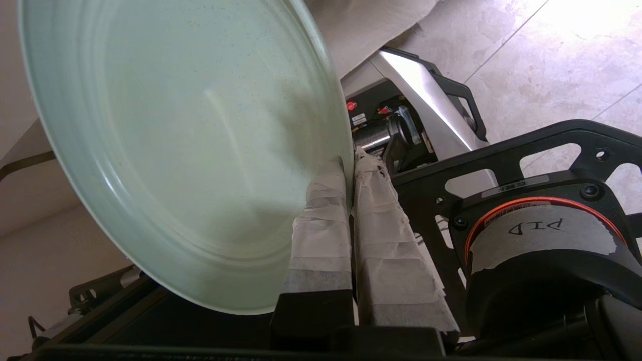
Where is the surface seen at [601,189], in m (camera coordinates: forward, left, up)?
(0.201, -0.174, -0.005)

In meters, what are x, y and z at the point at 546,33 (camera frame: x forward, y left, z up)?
(0.895, -0.625, 0.412)

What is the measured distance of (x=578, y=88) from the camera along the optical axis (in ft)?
3.021

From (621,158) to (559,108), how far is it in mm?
936

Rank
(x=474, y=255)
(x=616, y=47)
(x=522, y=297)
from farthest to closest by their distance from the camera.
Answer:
1. (x=616, y=47)
2. (x=474, y=255)
3. (x=522, y=297)

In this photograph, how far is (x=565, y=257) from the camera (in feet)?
0.508

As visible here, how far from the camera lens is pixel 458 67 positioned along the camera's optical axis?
1.009 metres

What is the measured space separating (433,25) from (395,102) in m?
0.316

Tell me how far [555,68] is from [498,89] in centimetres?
15.3

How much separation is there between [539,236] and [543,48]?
3.233 feet

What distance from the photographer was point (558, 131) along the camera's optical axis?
0.702 ft

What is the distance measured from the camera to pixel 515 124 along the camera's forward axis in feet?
3.345

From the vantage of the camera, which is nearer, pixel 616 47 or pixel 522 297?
pixel 522 297

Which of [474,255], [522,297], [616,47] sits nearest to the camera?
[522,297]

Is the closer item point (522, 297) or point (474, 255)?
point (522, 297)

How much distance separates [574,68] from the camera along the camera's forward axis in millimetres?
906

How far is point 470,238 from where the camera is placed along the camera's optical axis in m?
0.232

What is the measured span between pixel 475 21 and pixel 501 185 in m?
0.914

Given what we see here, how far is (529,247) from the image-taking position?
0.551 ft

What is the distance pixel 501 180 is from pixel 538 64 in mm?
924

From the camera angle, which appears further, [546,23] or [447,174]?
[546,23]

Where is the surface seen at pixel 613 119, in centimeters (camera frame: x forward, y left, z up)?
(91.7, -83.1, 17.6)

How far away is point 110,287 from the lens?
1.704ft
